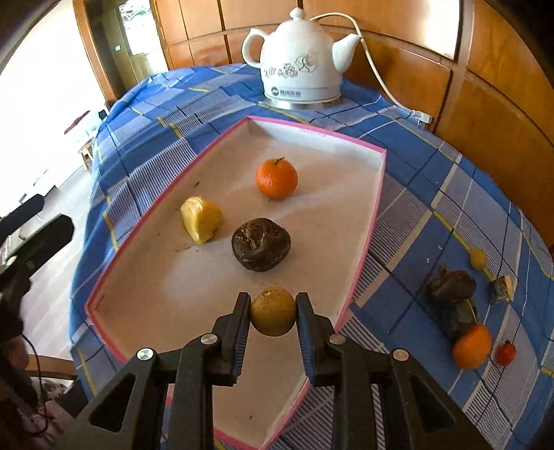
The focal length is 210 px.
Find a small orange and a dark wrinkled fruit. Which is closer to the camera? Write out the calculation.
Small orange: at (276, 174), depth ≈ 18.4 cm
Dark wrinkled fruit: at (260, 244), depth ≈ 15.5 cm
Depths: 15.5 < 18.4
Closer: dark wrinkled fruit
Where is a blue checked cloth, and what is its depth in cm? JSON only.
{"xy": [439, 208], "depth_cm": 19.8}
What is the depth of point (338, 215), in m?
0.193
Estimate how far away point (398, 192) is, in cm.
21.1
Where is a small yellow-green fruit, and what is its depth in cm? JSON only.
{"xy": [274, 308], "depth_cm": 10.8}
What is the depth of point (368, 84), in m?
0.348
